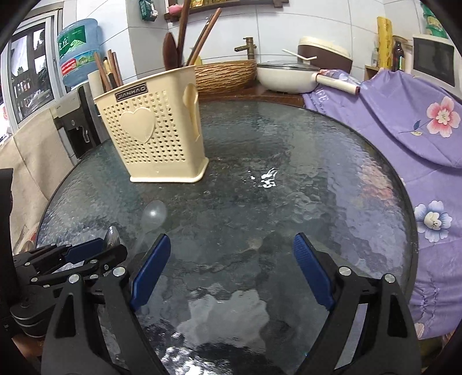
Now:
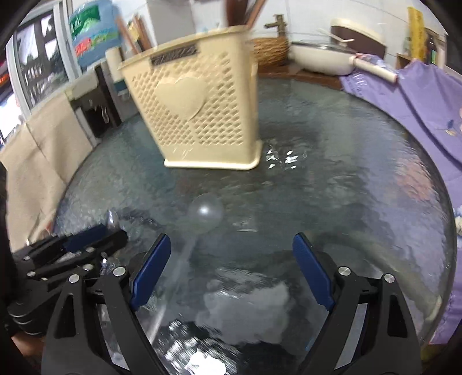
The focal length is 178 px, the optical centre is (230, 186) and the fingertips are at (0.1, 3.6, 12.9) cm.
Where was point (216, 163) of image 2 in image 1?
[168, 178]
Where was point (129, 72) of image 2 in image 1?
[101, 103]
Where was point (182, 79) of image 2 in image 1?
[138, 110]
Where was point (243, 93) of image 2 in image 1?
[180, 122]
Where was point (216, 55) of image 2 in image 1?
[159, 92]
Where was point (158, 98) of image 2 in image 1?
[122, 126]
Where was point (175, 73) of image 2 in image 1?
[132, 106]
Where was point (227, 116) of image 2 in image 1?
[171, 140]
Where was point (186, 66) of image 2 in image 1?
[140, 101]
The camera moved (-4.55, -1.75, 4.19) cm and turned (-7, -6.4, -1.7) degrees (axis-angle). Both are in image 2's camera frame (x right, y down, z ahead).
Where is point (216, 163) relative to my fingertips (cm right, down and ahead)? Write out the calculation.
In image 1: (168, 178)
Lens distortion: too large to triangulate
Estimated depth ~ 22.3 cm
Right of the camera = (x - centre x) * depth / focal length = (216 - 230) * 22.3 / 178 = -1.8 cm
Down from the camera = (y - centre y) * depth / focal length = (163 - 186) * 22.3 / 178 = -2.9 cm
From the fingertips = (right, down, depth) - fingertips = (-1.8, -2.9, 22.3) - (0.1, 3.6, 12.9) = (-1.9, -6.5, 9.4) cm
Would closing now pinch that exact spot? no
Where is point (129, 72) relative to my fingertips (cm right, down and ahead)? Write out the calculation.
In image 1: (101, 103)
Lens distortion: too large to triangulate
Estimated depth ~ 13.9 cm
Right of the camera ~ -10.9 cm
Down from the camera ~ -12.2 cm
From the fingertips = (right, down, depth) - fingertips = (-10.9, -12.2, 13.9) - (0.1, 3.6, 12.9) = (-11.0, -15.8, 1.0) cm
Would closing now pinch that exact spot? no
